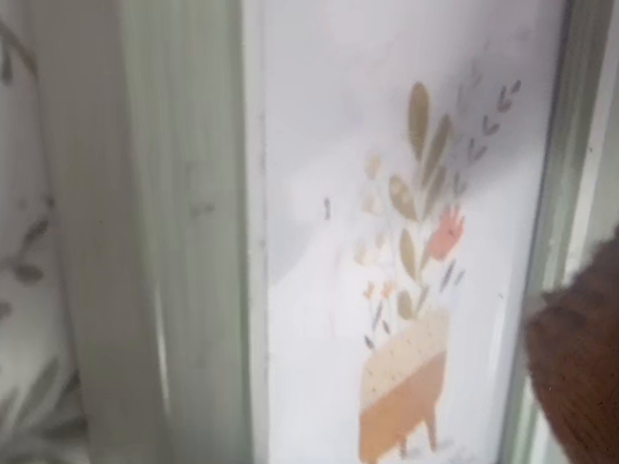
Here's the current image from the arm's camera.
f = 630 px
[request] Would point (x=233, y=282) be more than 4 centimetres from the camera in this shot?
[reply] Yes
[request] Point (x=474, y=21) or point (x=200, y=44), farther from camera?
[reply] Point (x=474, y=21)
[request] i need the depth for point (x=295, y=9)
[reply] 9 centimetres
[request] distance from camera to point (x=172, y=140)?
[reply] 7 centimetres
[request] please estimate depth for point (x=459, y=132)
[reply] 13 centimetres
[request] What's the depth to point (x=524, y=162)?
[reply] 16 centimetres
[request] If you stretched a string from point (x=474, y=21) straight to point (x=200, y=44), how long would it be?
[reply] 7 centimetres
